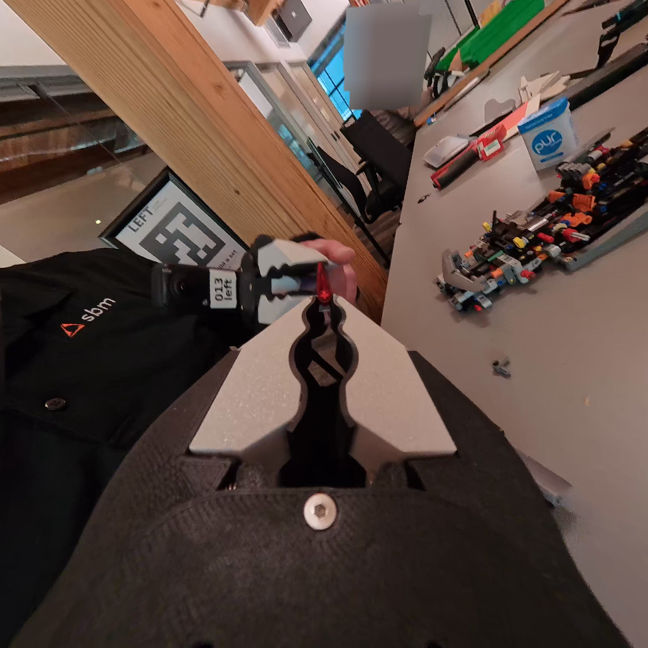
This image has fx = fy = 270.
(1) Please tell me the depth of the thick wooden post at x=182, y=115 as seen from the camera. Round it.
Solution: 51 centimetres
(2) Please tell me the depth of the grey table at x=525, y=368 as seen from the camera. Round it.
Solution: 22 centimetres
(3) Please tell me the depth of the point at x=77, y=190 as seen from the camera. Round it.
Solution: 264 centimetres
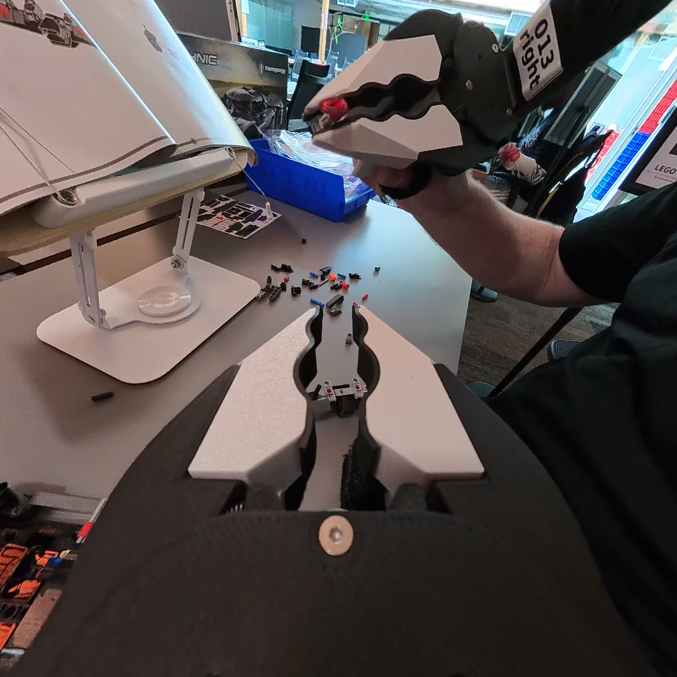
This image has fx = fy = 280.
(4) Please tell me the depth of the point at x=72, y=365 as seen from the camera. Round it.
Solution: 30 centimetres
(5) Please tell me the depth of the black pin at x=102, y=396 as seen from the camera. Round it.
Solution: 27 centimetres
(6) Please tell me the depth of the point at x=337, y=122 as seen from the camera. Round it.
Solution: 15 centimetres
